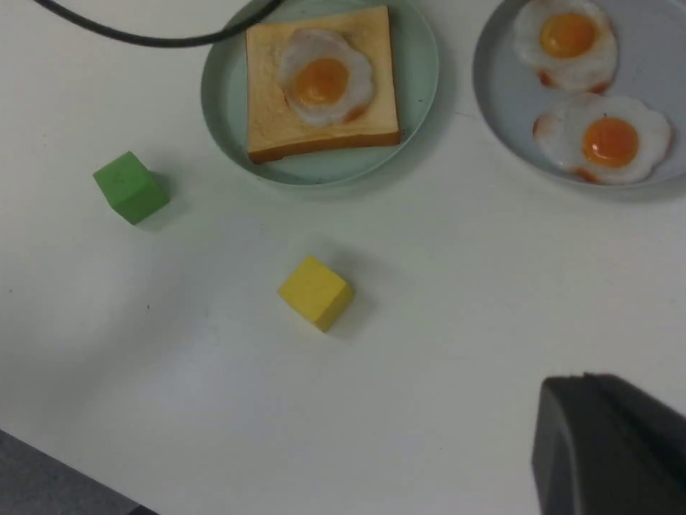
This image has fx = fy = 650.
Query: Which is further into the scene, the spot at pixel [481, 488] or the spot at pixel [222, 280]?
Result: spot at pixel [222, 280]
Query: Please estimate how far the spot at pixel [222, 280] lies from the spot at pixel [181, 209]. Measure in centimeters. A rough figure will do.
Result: 7
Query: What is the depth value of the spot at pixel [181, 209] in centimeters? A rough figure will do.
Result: 51
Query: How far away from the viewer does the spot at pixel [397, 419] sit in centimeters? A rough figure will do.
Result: 43
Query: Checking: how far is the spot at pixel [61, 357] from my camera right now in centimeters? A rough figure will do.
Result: 48
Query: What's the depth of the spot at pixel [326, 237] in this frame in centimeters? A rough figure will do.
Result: 48
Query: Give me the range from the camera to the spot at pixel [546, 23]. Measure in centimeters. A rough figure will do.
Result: 50
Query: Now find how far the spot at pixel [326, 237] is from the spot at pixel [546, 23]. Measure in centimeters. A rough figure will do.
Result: 23
